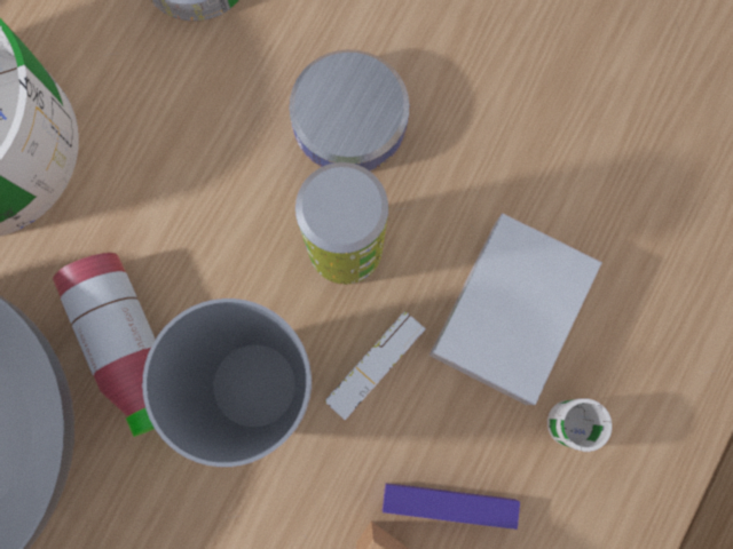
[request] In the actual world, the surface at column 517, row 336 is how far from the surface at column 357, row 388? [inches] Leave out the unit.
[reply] 4.5
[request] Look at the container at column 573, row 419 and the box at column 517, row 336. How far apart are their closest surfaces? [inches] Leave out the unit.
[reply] 0.7
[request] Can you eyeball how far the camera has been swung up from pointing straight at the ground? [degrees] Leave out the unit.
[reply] 9
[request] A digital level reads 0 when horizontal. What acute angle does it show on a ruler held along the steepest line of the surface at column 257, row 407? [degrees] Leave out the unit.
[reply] 0
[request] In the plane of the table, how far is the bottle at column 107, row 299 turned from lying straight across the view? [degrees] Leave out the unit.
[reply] 65
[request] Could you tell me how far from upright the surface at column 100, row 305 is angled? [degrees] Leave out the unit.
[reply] 80
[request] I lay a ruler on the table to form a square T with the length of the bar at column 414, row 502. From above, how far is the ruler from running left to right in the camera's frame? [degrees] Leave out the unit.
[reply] 86
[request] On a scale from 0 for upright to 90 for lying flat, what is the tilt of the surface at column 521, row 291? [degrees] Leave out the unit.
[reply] 90
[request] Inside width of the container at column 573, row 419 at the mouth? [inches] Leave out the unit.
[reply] 1.1
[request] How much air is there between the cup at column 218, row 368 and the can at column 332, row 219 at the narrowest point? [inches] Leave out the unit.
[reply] 1.7
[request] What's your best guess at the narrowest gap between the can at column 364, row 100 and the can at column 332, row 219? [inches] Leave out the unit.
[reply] 1.1
